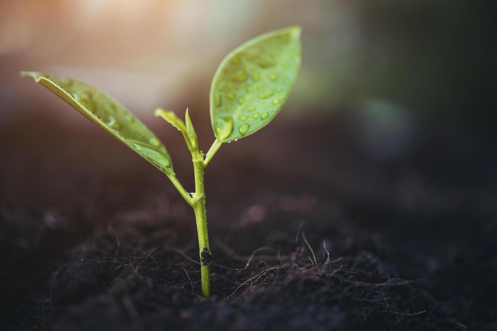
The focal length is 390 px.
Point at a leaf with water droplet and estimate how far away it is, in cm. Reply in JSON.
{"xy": [107, 116], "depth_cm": 11.9}
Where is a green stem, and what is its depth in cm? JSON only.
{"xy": [202, 223], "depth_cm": 10.6}
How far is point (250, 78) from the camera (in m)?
0.113
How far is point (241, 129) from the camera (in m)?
0.109
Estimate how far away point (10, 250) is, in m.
0.163
